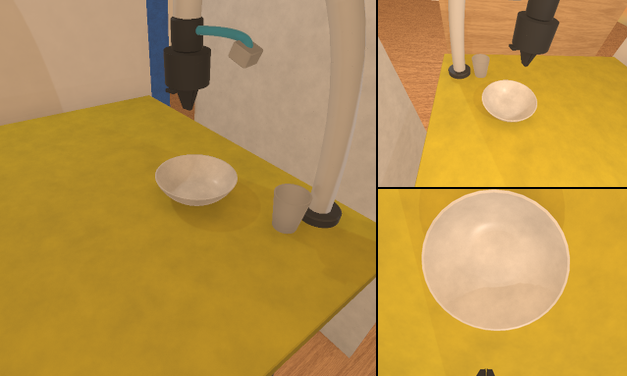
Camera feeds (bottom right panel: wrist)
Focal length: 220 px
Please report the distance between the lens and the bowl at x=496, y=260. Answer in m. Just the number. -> 0.317
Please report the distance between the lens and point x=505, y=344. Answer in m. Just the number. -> 0.382
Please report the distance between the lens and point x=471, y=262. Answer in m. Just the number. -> 0.319
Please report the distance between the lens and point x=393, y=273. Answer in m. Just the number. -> 0.335
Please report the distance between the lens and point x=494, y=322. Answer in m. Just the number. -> 0.314
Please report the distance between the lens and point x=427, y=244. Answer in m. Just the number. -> 0.264
